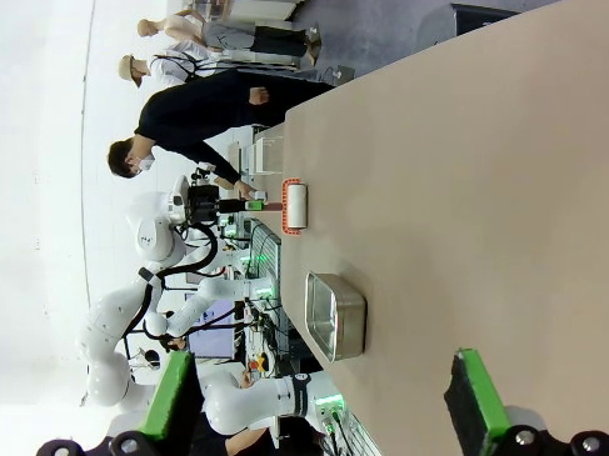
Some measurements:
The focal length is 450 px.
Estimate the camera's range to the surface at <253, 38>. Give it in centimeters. About 387.4 centimeters.
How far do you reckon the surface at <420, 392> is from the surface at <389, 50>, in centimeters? About 238.9 centimeters.
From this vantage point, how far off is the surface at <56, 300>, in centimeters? About 461.9 centimeters.
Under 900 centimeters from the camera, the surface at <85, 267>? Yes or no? Yes.
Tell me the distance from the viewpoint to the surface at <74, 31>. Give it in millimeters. About 4279 millimeters.
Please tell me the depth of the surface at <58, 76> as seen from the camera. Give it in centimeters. About 430.1 centimeters.
